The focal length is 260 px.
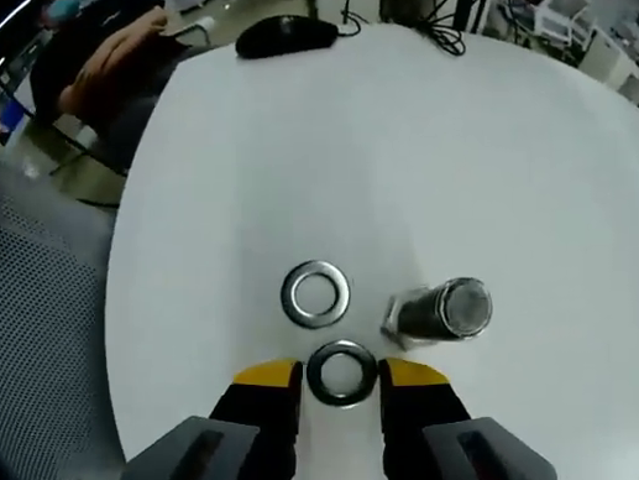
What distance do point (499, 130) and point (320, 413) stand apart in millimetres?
243

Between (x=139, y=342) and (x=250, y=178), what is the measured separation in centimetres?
13.6

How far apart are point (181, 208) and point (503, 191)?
0.746 feet

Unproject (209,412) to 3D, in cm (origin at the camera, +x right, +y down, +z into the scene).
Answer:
(-6.4, 9.8, 11.7)

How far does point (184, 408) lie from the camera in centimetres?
11.8

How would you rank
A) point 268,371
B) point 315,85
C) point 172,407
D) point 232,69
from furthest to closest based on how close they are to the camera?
1. point 232,69
2. point 315,85
3. point 172,407
4. point 268,371

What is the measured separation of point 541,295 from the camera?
4.74 inches

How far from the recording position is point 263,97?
7.91 inches

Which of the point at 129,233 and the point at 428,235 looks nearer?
the point at 428,235

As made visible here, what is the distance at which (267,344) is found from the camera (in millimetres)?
130

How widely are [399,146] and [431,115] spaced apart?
4.8 centimetres

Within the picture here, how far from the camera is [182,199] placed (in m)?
0.17

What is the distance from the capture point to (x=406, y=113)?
0.587ft

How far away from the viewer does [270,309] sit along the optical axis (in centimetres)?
13.6

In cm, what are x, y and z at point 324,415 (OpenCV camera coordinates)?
(0.2, 9.0, 11.3)

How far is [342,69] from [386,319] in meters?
0.21

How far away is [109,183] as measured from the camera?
3.726ft

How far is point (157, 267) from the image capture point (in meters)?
0.15

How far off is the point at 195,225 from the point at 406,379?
150 millimetres

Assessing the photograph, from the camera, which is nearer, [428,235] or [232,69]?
[428,235]

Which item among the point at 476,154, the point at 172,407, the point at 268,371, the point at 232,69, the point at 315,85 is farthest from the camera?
the point at 232,69

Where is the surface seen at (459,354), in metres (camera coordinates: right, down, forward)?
(0.074, 0.061, 0.117)

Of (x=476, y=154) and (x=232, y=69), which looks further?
(x=232, y=69)
